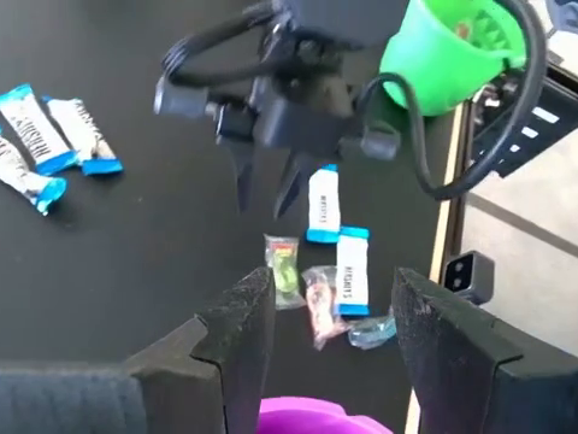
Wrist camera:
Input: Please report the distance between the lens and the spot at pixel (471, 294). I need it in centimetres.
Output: 36.3 centimetres.
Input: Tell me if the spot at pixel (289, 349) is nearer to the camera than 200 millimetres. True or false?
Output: False.
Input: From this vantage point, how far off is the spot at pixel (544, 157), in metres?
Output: 1.978 metres.
